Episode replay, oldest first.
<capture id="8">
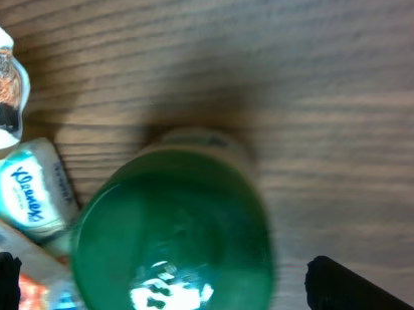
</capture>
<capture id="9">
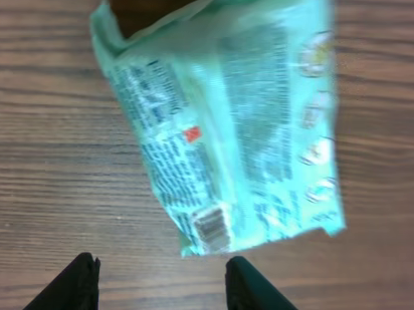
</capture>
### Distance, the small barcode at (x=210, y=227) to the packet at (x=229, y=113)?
5.2cm

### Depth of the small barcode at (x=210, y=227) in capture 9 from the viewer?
13.5cm

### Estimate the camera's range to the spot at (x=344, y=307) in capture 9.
21.8cm

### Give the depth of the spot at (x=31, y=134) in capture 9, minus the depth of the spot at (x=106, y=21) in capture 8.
-3.1cm

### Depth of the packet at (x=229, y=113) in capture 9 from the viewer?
10.7cm

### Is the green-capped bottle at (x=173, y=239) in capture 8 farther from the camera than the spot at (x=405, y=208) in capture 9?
No

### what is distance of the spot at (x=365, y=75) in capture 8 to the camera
16.3cm

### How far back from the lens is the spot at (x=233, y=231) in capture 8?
9.4cm

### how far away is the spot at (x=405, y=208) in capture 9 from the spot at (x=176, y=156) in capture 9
12.7cm

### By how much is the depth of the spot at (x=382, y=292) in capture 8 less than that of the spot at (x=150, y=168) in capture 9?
4.0cm

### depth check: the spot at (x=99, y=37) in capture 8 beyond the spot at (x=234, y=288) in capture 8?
Yes

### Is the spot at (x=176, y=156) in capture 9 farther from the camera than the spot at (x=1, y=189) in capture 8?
No

